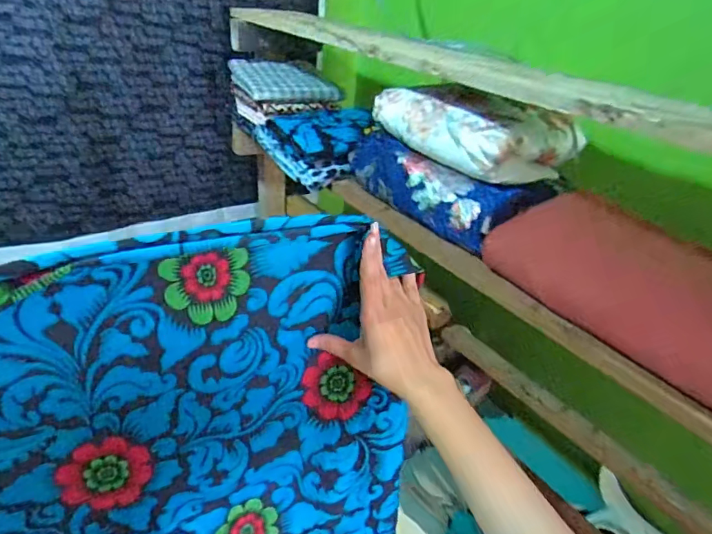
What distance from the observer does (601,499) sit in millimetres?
836

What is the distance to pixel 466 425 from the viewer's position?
1.303 ft

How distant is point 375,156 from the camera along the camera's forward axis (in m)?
0.715

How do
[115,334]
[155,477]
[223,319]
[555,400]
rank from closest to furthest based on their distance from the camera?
[115,334], [223,319], [155,477], [555,400]

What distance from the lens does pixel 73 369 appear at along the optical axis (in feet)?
1.201

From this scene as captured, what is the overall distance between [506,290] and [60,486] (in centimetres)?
49.0

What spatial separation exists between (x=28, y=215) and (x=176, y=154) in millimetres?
315

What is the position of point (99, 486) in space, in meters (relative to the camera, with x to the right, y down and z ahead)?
(-0.234, 0.200, 0.431)

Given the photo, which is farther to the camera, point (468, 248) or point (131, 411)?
point (468, 248)

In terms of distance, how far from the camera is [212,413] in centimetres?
45.1

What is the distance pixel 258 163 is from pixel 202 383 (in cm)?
79.0

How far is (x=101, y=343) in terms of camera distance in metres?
0.370

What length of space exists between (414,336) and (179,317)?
208 mm

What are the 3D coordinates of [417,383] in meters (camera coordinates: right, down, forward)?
(0.055, 0.103, 0.418)

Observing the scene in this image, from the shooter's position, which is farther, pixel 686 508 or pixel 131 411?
pixel 686 508

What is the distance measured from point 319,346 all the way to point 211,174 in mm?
787

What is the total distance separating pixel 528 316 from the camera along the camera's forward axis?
53.4cm

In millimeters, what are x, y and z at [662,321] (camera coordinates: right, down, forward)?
(273, 49, 421)

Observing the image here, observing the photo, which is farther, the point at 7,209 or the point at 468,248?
the point at 7,209

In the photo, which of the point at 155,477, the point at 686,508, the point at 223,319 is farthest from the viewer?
the point at 686,508

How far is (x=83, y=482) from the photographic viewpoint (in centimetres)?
41.9

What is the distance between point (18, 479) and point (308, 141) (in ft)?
1.869

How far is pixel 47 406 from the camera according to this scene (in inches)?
14.55
